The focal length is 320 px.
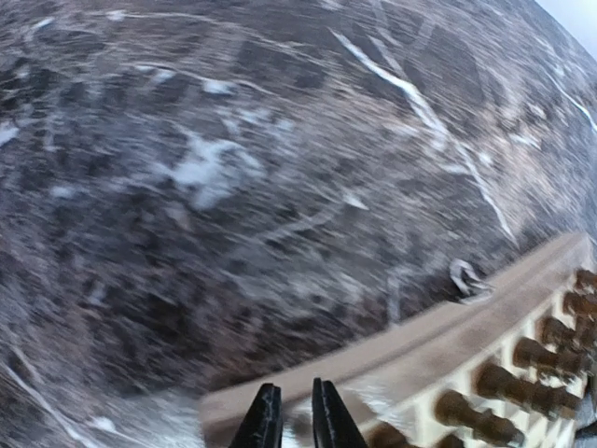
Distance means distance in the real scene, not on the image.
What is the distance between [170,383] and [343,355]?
7.2cm

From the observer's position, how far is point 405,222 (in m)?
0.144

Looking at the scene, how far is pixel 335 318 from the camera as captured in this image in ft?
0.427

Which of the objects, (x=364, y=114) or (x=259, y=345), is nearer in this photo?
(x=259, y=345)

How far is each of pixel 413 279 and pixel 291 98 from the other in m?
0.100

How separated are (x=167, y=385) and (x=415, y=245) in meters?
0.125

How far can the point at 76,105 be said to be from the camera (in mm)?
101

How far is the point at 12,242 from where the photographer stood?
0.091m

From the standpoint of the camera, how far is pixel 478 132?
16.6 centimetres

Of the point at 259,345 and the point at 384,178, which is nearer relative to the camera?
the point at 259,345

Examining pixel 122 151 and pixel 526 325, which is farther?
pixel 526 325

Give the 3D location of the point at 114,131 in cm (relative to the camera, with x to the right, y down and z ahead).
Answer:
(-6.7, -3.6, 10.6)

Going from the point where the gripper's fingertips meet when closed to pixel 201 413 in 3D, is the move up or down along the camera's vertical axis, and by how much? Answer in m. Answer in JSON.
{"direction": "down", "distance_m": 0.019}

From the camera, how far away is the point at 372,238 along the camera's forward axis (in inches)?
5.42

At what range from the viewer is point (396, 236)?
5.58 inches

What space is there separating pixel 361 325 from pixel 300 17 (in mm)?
147

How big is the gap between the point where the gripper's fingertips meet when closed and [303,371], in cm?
2.8

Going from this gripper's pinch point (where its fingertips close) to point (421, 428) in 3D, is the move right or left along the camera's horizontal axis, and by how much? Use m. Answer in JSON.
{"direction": "right", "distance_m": 0.054}

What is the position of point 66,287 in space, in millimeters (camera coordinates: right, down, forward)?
(-83, 23, 97)

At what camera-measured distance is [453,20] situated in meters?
0.171

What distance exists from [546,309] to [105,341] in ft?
0.756

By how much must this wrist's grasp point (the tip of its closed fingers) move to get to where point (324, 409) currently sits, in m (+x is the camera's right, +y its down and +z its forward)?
(0.006, -0.007, -0.019)

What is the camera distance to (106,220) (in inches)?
4.10

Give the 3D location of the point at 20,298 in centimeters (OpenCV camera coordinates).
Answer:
(-10.4, 2.8, 9.1)

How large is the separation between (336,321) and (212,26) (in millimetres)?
139
